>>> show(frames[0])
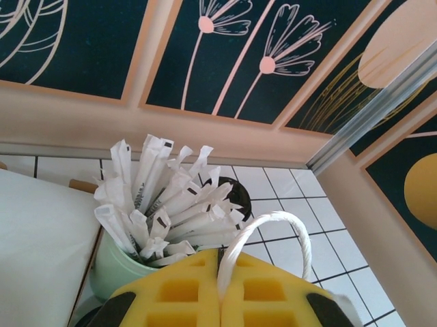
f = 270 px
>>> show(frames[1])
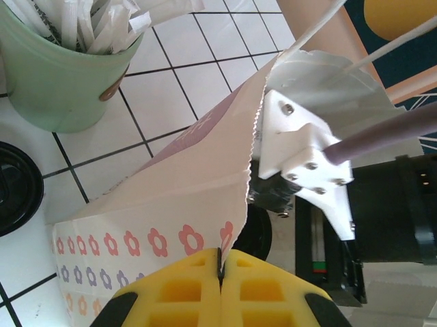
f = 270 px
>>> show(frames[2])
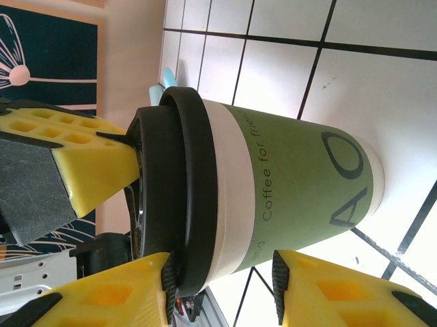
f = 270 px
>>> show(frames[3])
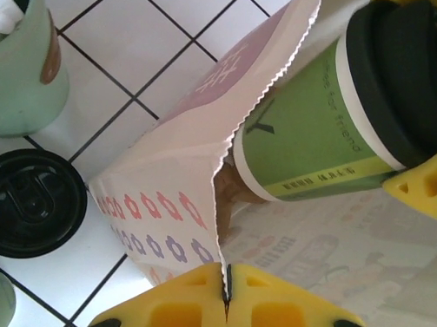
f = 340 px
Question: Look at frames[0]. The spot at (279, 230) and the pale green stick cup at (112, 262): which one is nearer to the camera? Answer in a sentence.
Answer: Of the two, the spot at (279, 230) and the pale green stick cup at (112, 262), the one nearest the camera is the pale green stick cup at (112, 262).

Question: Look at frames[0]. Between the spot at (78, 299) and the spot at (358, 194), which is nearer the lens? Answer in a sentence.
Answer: In the comparison between the spot at (358, 194) and the spot at (78, 299), the closer to the camera is the spot at (78, 299).

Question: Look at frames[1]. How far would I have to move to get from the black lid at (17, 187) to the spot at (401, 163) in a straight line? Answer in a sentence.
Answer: The vector from the black lid at (17, 187) to the spot at (401, 163) has a length of 317 mm.

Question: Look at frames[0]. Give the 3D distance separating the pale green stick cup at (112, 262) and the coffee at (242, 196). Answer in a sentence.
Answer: The Euclidean distance from the pale green stick cup at (112, 262) to the coffee at (242, 196) measures 219 mm.

